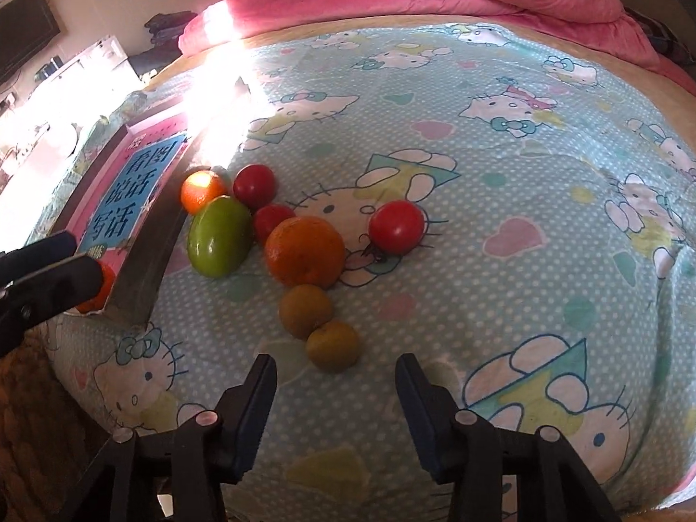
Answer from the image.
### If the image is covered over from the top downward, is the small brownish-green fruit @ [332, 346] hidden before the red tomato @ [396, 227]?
no

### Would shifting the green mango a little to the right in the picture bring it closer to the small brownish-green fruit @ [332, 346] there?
yes

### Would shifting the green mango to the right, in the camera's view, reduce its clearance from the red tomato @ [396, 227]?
yes

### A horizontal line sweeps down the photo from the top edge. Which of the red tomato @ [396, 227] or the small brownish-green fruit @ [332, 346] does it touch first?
the red tomato

